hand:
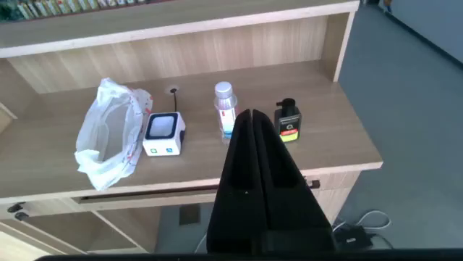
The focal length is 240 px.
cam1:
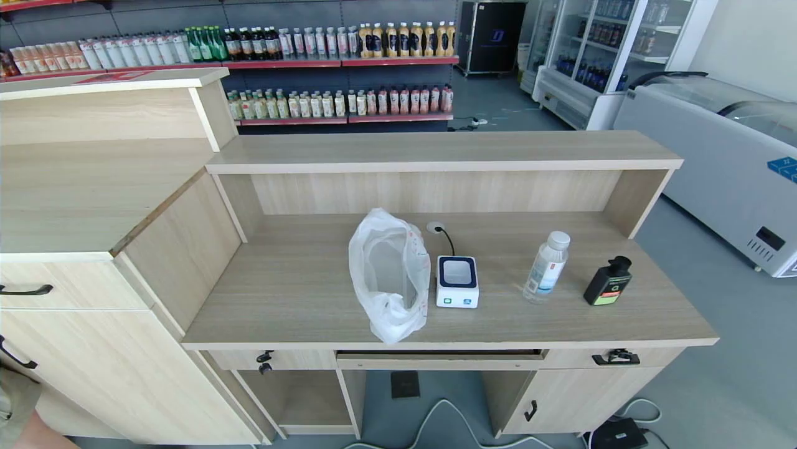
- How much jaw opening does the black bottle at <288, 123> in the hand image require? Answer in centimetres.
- 6.7 cm
